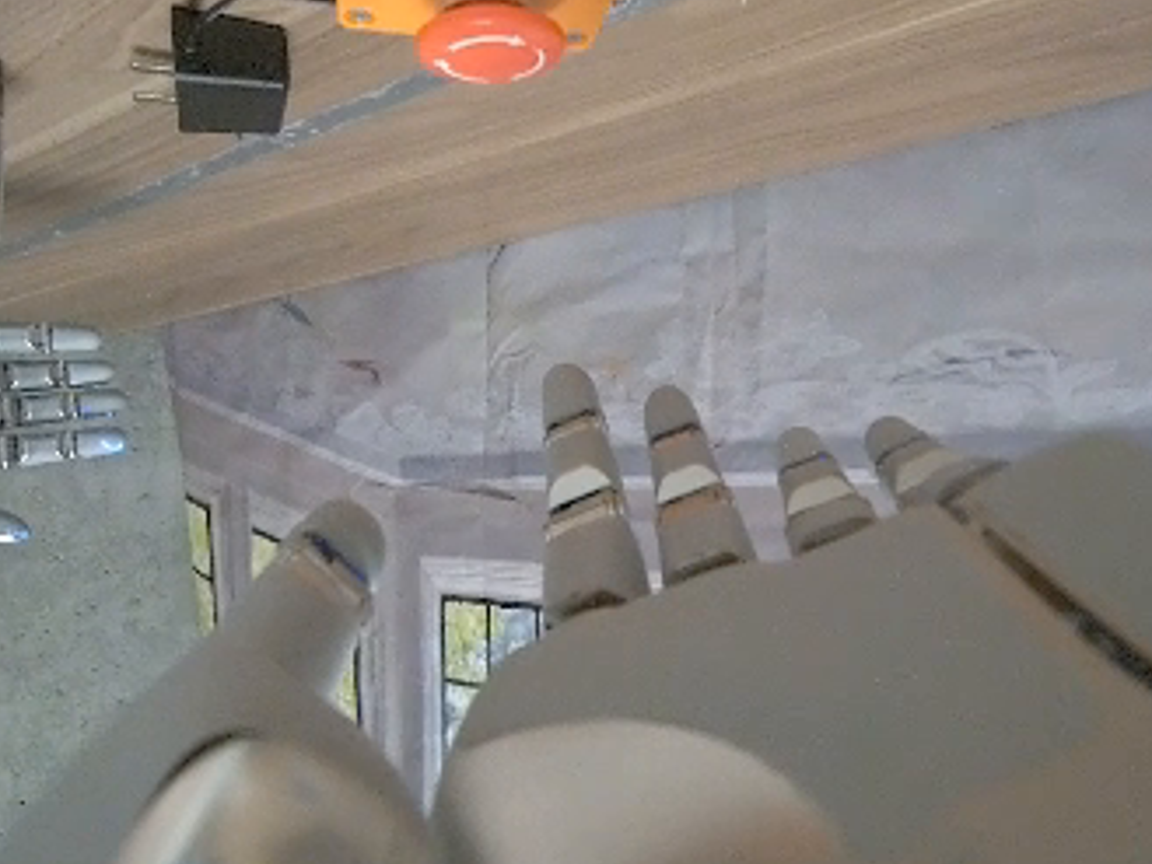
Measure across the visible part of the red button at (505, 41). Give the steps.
Real span ≈ 3.6 cm
Opposite edges: (418, 41), (561, 41)
Span in pixels = 561 - 418 = 143 px
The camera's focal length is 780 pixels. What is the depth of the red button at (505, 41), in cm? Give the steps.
Distance = focal length · real span / span in pixels = 780 · 3.6 / 143 = 19.6 cm
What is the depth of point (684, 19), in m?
0.36
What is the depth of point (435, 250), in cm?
69.1
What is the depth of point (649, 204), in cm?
61.2
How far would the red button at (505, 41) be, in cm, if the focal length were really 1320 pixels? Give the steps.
Distance = focal length · real span / span in pixels = 1320 · 3.6 / 143 = 33.2 cm
